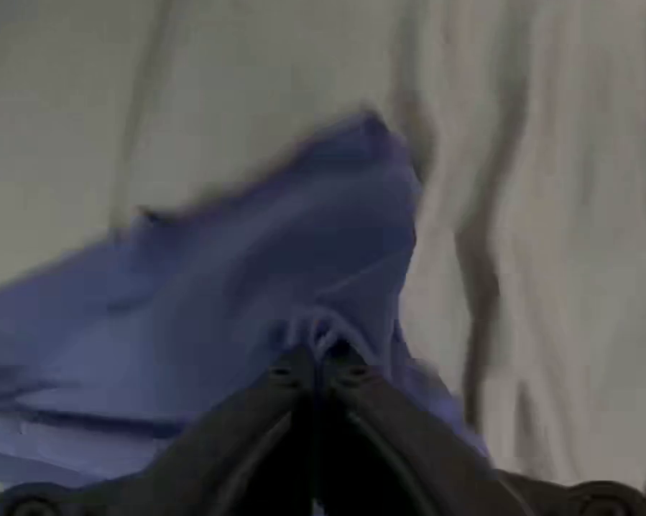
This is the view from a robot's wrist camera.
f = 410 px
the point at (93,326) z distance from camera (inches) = 9.6
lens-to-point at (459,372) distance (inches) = 6.7
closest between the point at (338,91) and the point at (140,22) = point at (338,91)
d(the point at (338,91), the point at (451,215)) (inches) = 3.8
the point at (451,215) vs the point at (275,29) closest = point at (451,215)
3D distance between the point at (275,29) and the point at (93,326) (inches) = 9.2
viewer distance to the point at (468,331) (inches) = 6.8
